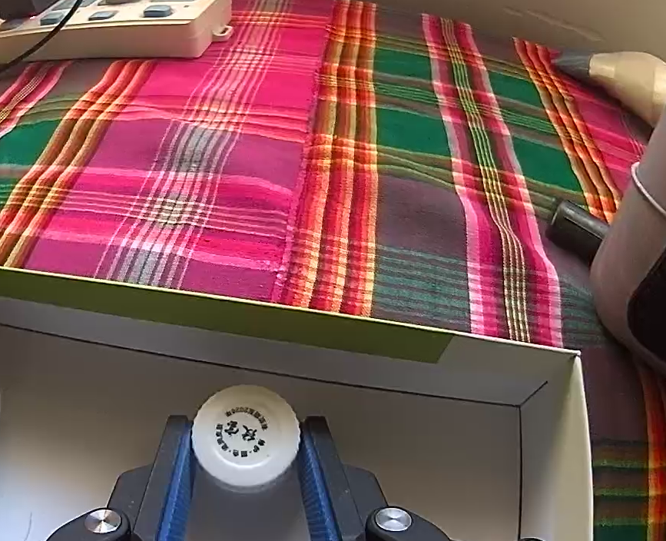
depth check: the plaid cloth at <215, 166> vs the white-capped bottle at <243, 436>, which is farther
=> plaid cloth
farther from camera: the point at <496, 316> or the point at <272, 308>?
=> point at <496, 316>
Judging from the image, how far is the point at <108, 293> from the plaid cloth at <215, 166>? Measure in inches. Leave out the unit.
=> 3.8
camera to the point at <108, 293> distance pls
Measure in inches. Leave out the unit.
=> 4.4
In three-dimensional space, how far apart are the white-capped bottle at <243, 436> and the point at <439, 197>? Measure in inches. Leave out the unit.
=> 5.2
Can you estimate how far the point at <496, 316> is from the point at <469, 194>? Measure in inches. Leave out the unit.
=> 2.5
